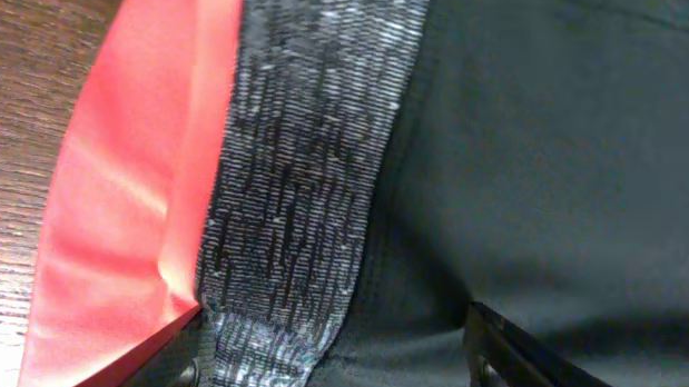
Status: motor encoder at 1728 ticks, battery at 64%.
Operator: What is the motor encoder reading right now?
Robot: 1728 ticks
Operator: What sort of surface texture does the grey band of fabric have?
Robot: It has fine ribbed lines running across it with a speckled, heathered look.
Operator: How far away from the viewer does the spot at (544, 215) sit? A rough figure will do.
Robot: Approx. 112 mm
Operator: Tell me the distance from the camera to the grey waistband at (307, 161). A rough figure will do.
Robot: Approx. 95 mm
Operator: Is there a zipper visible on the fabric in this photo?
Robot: No, there is no zipper visible on the fabric.
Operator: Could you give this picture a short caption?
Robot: Dark garment with a ribbed grey band
